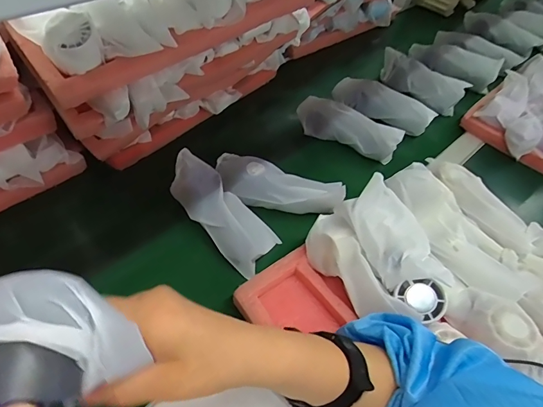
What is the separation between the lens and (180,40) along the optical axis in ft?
1.696

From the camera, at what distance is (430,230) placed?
495mm

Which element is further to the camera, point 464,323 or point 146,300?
point 464,323

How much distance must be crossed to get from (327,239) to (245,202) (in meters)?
0.148

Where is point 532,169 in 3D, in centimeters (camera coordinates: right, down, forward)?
(49.3, -6.4, 76.5)

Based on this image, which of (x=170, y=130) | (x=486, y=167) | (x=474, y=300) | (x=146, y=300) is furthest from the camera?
(x=486, y=167)

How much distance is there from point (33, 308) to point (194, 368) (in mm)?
111

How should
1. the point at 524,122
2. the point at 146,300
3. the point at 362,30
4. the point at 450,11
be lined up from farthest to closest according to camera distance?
the point at 450,11
the point at 362,30
the point at 524,122
the point at 146,300

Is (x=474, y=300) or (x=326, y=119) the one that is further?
(x=326, y=119)

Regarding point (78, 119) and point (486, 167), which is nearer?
point (78, 119)

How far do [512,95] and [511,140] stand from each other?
89 millimetres

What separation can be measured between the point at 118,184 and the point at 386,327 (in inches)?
22.18

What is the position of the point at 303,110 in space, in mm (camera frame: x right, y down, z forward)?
(57, -170, 705)

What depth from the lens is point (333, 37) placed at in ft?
3.061

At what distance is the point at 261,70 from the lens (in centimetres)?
80.5

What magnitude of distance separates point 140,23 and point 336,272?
0.393 metres

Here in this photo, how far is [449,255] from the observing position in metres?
0.488

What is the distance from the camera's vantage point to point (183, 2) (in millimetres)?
493

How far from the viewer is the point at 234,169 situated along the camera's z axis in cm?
57.1

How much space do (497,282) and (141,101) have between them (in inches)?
19.70

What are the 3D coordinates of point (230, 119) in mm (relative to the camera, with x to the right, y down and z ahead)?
(-91, -185, 835)

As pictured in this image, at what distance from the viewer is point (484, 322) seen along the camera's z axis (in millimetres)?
448

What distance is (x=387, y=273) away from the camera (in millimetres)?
460
